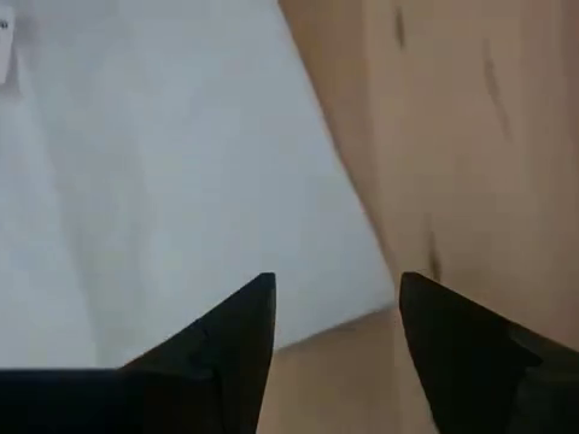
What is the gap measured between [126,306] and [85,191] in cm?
6.2

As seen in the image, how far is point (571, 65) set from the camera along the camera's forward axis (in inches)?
4.94

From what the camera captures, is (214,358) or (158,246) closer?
(214,358)

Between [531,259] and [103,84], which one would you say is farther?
[103,84]

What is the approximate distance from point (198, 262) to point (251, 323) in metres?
0.09

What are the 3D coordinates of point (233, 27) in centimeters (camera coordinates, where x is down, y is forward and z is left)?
(-8.5, 17.7, 2.5)

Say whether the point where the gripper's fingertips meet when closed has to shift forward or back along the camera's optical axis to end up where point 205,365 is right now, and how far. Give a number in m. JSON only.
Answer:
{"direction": "back", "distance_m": 0.051}

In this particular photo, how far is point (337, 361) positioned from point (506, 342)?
7.9cm

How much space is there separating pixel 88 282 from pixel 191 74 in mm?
106

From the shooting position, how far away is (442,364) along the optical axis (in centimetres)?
8.0

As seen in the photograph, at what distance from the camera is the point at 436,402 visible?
8.4cm

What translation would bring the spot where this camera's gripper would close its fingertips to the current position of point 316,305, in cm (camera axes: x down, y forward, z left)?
(1.3, 3.3, 0.4)

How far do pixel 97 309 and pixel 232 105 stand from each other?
108mm

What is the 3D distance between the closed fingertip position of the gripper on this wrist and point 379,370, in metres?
0.04

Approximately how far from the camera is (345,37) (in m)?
0.16

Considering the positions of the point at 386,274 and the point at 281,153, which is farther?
the point at 281,153

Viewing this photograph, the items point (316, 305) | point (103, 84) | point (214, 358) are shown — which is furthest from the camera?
point (103, 84)

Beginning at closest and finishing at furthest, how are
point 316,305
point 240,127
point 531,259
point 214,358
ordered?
point 214,358
point 531,259
point 316,305
point 240,127

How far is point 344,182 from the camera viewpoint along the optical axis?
14.6 cm

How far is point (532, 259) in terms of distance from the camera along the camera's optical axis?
0.12 metres

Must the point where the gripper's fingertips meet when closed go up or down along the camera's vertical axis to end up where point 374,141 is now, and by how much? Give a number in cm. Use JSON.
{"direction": "up", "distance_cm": 4.7}

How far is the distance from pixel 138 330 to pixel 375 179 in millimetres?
116

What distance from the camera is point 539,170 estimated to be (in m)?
0.12

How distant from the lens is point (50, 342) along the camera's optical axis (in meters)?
0.18

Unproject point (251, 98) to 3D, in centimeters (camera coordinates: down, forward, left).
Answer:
(-5.0, 16.7, 1.6)

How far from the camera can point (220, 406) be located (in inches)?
2.26

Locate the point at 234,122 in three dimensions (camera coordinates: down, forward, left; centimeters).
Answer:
(-4.0, 16.7, 2.3)
